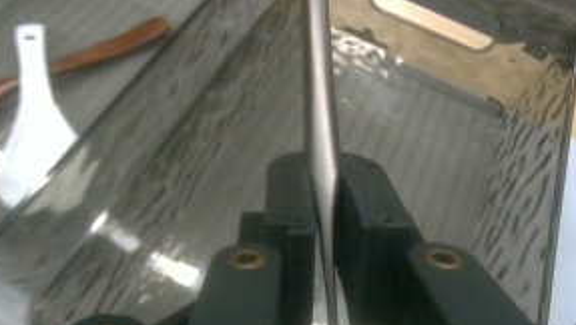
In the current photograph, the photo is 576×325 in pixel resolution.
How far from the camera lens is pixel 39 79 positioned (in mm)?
235

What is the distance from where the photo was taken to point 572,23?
0.25 metres

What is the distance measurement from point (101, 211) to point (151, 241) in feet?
0.10

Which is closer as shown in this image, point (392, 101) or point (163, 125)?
point (163, 125)

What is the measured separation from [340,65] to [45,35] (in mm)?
187

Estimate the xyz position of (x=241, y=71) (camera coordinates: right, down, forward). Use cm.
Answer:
(-2.3, -4.5, 21.5)

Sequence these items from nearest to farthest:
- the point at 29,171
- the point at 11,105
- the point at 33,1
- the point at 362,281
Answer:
the point at 362,281
the point at 29,171
the point at 11,105
the point at 33,1

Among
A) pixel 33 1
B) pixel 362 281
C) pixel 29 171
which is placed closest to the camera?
pixel 362 281

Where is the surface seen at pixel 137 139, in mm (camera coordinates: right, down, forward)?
(-71, -11, 204)

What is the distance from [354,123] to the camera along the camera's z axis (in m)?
0.28

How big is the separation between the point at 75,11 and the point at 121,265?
183mm

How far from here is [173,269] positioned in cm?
21.5

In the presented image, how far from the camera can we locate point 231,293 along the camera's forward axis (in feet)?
0.20

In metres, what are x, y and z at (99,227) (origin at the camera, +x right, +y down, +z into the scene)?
(-0.090, 0.031, 0.207)

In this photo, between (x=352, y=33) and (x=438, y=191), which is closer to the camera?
(x=438, y=191)

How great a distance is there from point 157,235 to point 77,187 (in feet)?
0.19

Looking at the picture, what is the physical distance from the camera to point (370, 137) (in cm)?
27.5

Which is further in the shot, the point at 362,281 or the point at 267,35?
the point at 267,35

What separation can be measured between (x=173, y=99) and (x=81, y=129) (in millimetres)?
66

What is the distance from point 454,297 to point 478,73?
268mm

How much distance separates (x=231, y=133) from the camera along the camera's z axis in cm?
26.0

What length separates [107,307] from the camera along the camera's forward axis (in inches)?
7.92

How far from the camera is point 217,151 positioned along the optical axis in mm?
252
